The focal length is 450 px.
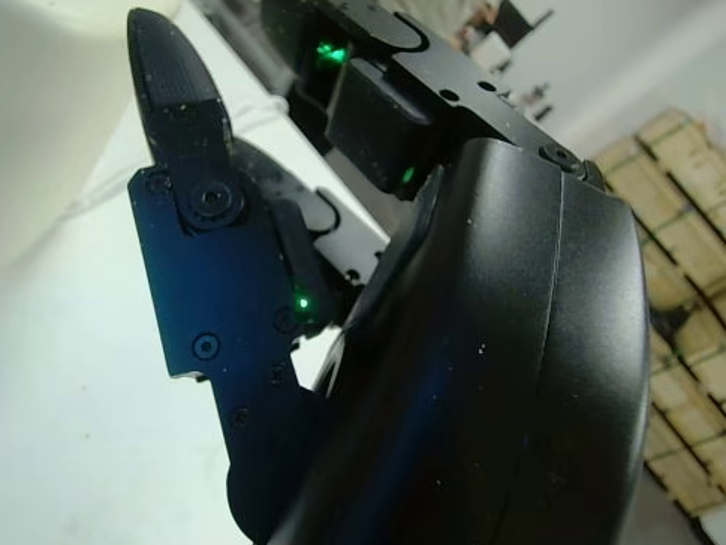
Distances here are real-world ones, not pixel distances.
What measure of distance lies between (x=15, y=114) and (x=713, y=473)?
3746mm

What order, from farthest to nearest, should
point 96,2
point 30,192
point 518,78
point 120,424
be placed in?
point 518,78, point 120,424, point 30,192, point 96,2

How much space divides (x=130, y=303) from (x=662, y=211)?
9.720 feet

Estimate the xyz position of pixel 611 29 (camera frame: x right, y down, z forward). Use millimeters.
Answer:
(1683, -1651, 3082)

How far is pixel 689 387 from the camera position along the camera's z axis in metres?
2.76

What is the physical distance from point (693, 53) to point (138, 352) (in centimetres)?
339.8

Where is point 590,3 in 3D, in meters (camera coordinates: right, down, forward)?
(1.534, -1.814, 3.047)

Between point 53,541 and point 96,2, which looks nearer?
point 96,2

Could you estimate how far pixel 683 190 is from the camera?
99.74 inches

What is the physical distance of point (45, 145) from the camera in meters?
0.17

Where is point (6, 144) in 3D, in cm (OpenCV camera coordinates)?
(-13.5, -4.8, 15.9)

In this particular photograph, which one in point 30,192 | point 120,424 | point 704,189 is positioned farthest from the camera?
point 704,189

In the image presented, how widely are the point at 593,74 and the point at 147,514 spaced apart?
12.321 feet

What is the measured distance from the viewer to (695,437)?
9.367 ft

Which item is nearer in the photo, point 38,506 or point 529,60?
point 38,506

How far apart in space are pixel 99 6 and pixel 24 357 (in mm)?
177

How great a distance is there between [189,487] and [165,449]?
0.079ft

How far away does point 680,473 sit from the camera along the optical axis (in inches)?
117.28

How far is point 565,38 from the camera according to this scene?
10.342ft

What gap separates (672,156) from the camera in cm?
248.2

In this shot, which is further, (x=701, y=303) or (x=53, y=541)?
(x=701, y=303)

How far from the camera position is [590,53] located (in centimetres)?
315.8

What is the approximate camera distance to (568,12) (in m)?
3.09
